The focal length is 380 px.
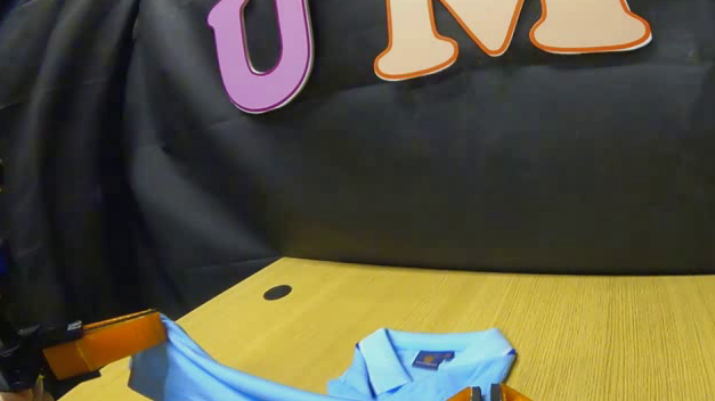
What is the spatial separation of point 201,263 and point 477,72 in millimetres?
727

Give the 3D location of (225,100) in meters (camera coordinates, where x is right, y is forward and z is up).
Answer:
(-0.262, 0.635, 0.208)

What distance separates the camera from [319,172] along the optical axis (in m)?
0.587

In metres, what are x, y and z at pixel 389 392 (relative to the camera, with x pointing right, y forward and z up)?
(0.017, 0.316, -0.212)

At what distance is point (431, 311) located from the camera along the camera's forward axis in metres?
0.449

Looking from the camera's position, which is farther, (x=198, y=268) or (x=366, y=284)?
(x=198, y=268)

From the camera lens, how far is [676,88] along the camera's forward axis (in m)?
0.286

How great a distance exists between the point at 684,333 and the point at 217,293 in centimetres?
89.1

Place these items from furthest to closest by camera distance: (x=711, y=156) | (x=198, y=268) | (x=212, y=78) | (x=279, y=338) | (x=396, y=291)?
(x=198, y=268), (x=212, y=78), (x=396, y=291), (x=279, y=338), (x=711, y=156)

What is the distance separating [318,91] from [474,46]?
9.47 inches

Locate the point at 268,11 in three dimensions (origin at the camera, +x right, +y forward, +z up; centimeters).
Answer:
(-18.2, 53.2, 35.3)

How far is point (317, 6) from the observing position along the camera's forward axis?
0.495m

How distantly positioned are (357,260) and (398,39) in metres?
0.408

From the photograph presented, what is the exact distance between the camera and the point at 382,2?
1.462 ft

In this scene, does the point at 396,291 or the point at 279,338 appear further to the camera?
the point at 396,291

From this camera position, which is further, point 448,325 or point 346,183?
point 346,183

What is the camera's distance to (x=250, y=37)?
56.4 cm

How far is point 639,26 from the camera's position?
0.953 ft

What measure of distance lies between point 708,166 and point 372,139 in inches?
18.03

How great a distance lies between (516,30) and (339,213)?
406 mm

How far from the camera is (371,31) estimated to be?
1.531ft

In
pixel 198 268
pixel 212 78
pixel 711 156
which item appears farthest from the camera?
pixel 198 268

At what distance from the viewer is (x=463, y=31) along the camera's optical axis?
1.332ft
